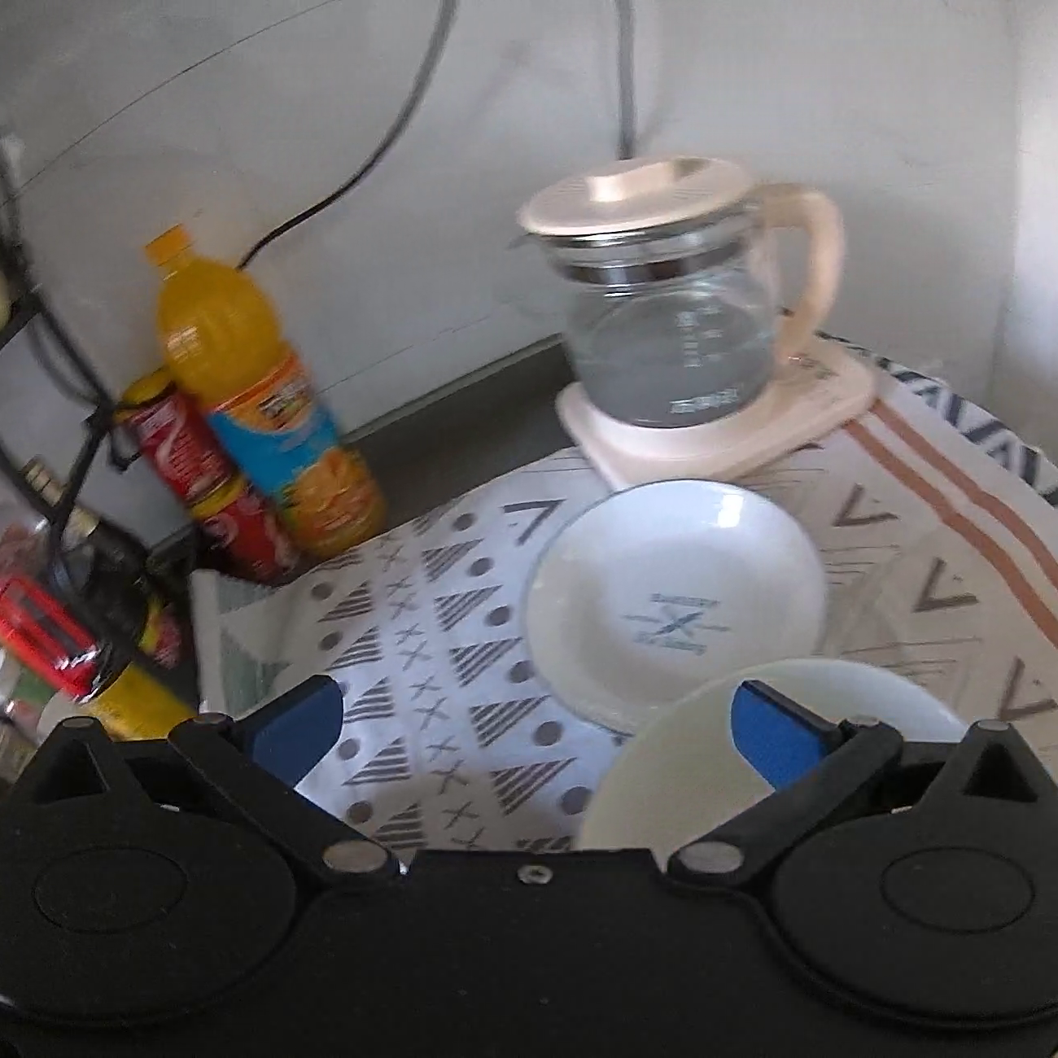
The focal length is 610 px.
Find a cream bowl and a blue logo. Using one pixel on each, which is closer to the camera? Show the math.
Cream bowl: at (678, 768), depth ~ 21.1 cm
Blue logo: at (671, 605), depth ~ 35.7 cm
Comparison: 21.1 < 35.7
Closer to the camera: cream bowl
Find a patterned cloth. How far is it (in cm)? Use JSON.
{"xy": [453, 652], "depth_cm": 38.3}
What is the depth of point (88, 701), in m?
0.314
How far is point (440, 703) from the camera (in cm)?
36.1
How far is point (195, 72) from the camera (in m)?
0.271
